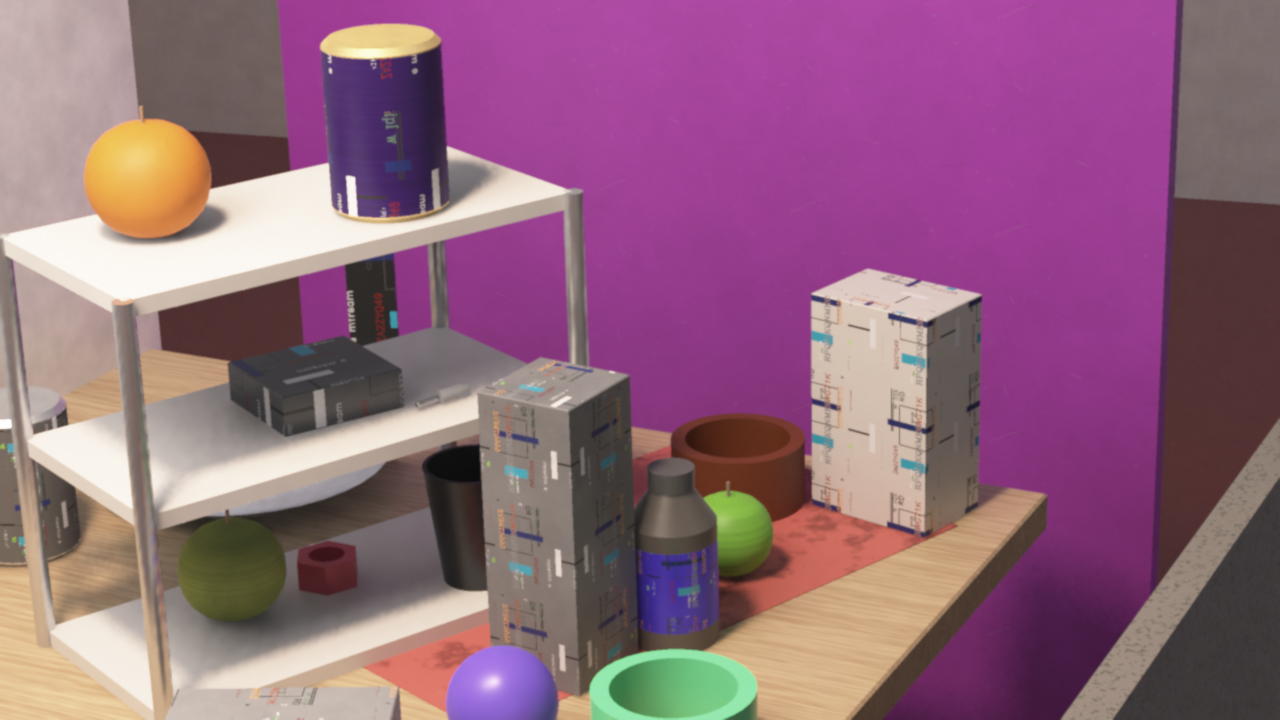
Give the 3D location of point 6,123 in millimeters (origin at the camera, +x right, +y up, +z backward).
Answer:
(-490, 183, -2034)

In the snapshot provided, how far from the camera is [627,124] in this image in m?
2.251

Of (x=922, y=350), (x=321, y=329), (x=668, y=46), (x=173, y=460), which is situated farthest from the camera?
(x=321, y=329)

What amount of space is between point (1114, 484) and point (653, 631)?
617 millimetres

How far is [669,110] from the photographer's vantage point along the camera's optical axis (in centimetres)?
222.8

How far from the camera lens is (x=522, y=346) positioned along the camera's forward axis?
2.376 metres

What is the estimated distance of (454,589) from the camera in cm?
175.0

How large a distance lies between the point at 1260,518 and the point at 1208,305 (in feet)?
10.810

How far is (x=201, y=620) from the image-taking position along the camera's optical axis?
1.716m

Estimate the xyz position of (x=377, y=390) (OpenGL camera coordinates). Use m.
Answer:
(-0.168, -0.020, -1.680)

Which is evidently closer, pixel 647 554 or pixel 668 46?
pixel 647 554

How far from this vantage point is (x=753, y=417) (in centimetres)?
192.4

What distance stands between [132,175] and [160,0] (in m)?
4.290

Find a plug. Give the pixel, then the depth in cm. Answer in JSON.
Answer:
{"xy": [446, 395], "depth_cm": 169.6}

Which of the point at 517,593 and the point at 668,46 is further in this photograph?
the point at 668,46

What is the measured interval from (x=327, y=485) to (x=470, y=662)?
42.7cm

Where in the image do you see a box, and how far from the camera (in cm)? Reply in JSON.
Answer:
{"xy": [315, 385], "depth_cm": 166.1}

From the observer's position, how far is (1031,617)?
7.310 ft

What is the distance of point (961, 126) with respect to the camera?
2111 millimetres
